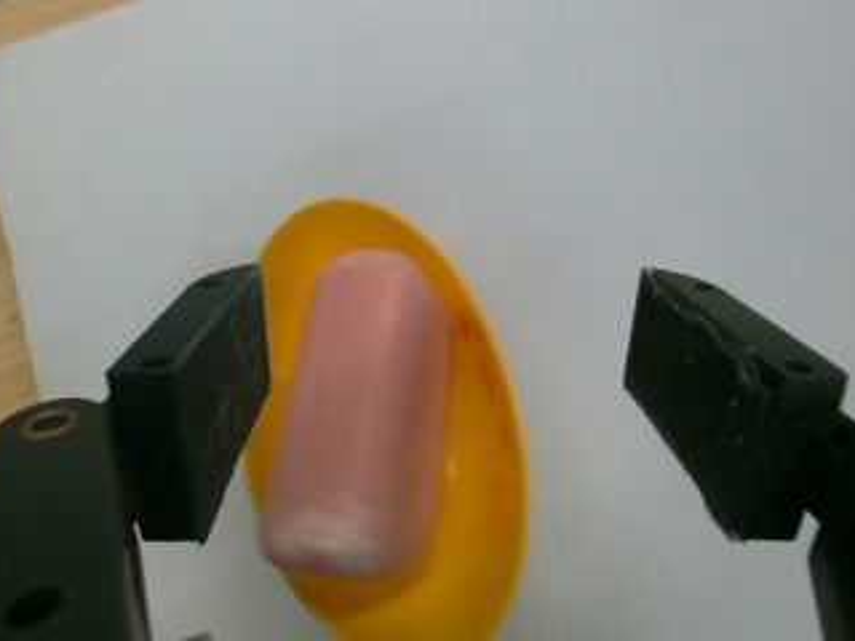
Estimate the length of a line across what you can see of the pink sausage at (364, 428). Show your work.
Physical span ~ 6.6 cm
Opposite edges: (333, 576), (402, 257)
Apparent span = sqrt((402 - 333)**2 + (576 - 257)**2) = 326 px
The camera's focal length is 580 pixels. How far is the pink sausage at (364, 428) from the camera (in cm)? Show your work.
Depth = focal length * physical span / apparent span = 580 * 6.6 / 326 = 11.7 cm
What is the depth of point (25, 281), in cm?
23.1
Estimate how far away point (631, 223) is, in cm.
23.5
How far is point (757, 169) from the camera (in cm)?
24.3
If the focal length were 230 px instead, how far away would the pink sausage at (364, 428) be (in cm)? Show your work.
Depth = focal length * physical span / apparent span = 230 * 6.6 / 326 = 4.7 cm
